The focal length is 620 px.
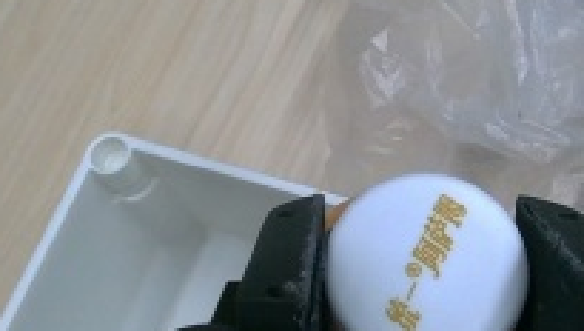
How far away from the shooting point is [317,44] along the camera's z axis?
1.201 ft

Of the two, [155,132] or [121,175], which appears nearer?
[121,175]

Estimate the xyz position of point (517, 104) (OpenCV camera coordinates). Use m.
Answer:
(0.089, -0.024, 0.236)

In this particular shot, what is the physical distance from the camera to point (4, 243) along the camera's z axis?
34.5 cm

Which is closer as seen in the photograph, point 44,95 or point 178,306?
point 178,306

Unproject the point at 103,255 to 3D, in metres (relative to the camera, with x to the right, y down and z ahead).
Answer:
(-0.083, 0.041, 0.284)

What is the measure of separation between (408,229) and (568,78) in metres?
0.19

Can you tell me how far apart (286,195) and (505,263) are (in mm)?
167

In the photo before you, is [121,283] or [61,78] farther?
[61,78]

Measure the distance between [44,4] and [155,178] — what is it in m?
0.19

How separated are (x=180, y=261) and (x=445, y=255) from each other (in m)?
0.25

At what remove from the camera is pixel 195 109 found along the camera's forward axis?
36.1 centimetres

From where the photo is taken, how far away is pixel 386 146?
0.26 m

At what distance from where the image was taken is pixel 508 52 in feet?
0.80

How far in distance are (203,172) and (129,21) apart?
17.4 centimetres

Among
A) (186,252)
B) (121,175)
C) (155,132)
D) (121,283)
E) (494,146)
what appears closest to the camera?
(494,146)

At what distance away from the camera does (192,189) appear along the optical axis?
281mm

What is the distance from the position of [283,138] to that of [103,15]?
144 millimetres

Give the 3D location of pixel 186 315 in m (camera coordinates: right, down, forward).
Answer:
(-0.052, 0.075, 0.311)

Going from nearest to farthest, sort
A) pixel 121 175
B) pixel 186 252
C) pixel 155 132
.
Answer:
1. pixel 121 175
2. pixel 186 252
3. pixel 155 132

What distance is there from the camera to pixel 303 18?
14.76 inches

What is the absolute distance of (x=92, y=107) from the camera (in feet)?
1.22

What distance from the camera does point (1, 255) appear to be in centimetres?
34.3
